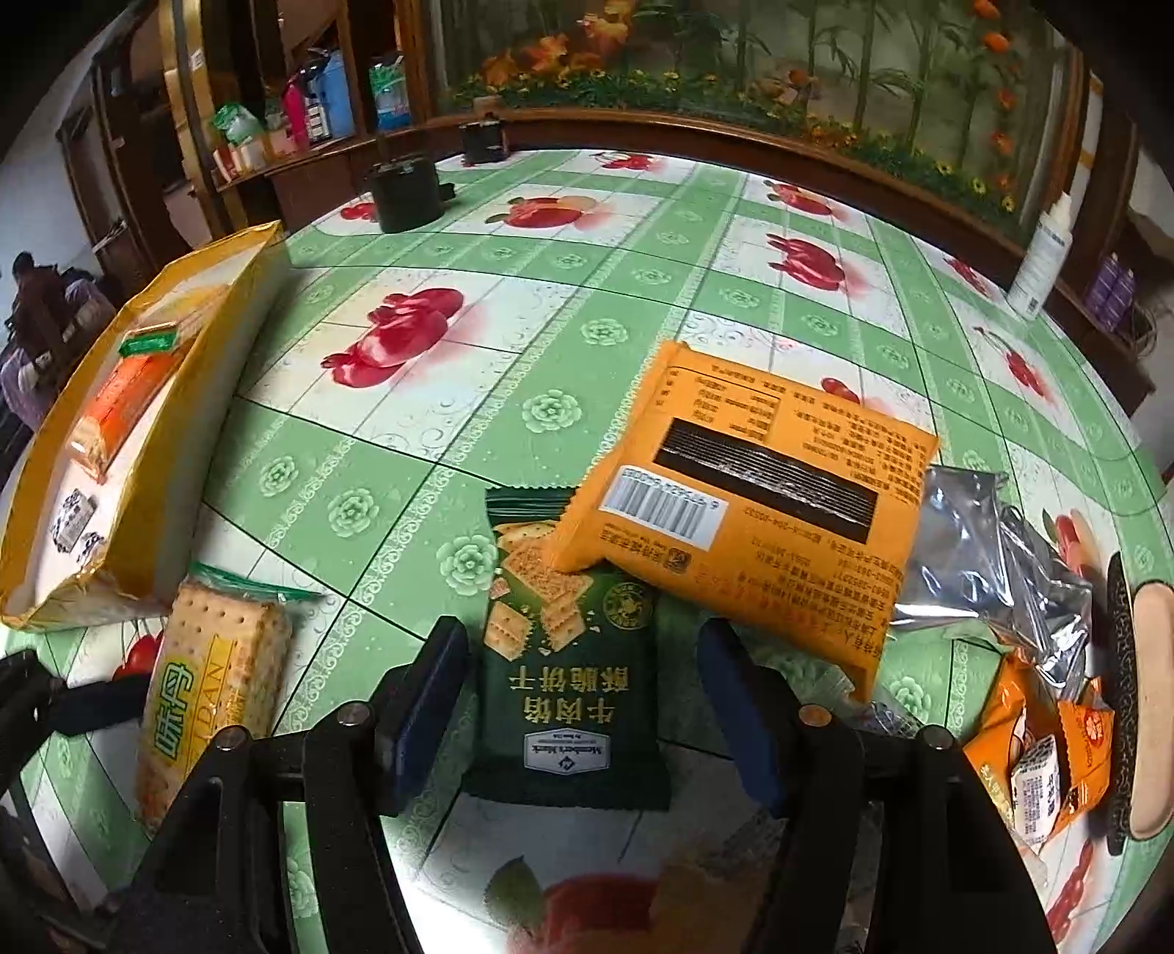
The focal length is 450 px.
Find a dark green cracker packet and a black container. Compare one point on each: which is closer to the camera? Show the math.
Dark green cracker packet: at (565, 660), depth: about 11.2 cm
Black container: at (403, 191), depth: about 27.2 cm
Depths: 11.2 < 27.2
Answer: dark green cracker packet
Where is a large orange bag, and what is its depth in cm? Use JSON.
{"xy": [748, 492], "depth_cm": 10.7}
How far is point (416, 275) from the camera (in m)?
0.246
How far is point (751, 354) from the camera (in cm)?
19.5
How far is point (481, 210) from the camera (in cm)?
31.3
